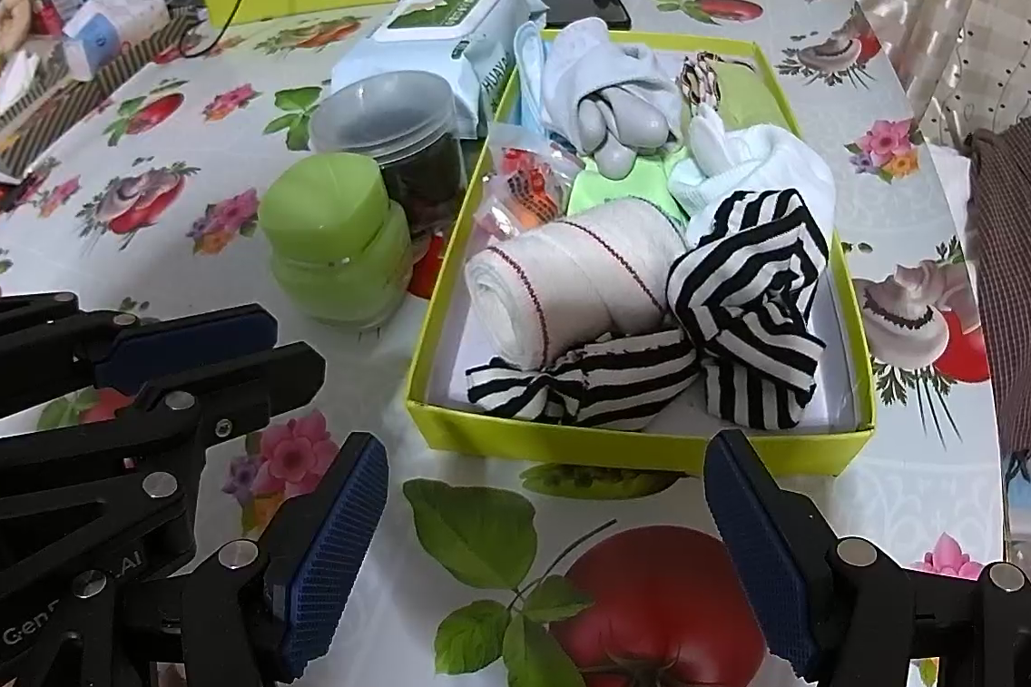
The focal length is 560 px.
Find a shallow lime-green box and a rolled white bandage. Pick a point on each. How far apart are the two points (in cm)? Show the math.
Shallow lime-green box: at (634, 449), depth ≈ 16.6 cm
Rolled white bandage: at (570, 275), depth ≈ 17.7 cm
Gap in the image plane ≈ 5.7 cm
Depth gap = 17.7 - 16.6 = 1.1 cm
Distance = sqrt(gap in the image plane^2 + depth gap^2) = sqrt(5.7^2 + 1.1^2) = 5.8 cm
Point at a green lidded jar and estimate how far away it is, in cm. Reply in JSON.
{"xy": [334, 240], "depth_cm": 19.2}
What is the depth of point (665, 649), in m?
0.14
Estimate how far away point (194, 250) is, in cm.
27.6
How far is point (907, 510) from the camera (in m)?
0.16
